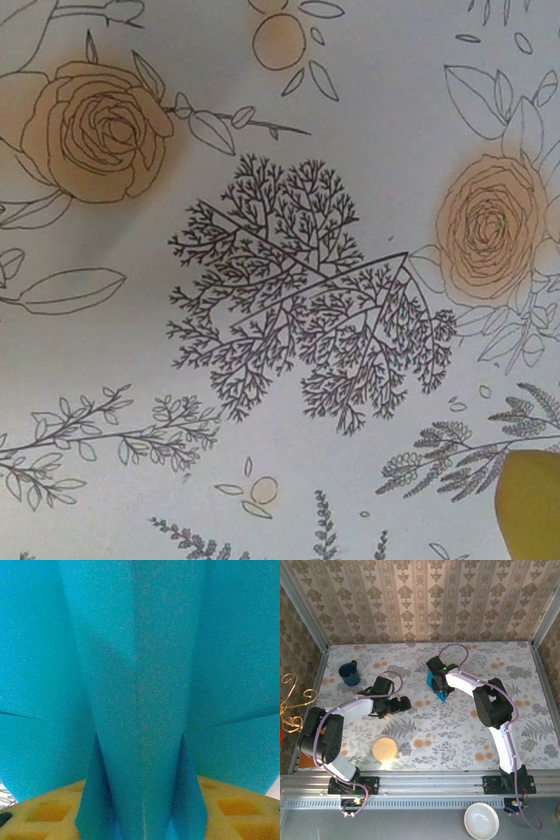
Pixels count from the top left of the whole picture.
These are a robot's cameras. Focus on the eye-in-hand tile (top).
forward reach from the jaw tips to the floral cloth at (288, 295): 44 millimetres
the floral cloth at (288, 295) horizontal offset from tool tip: 17 millimetres to the right
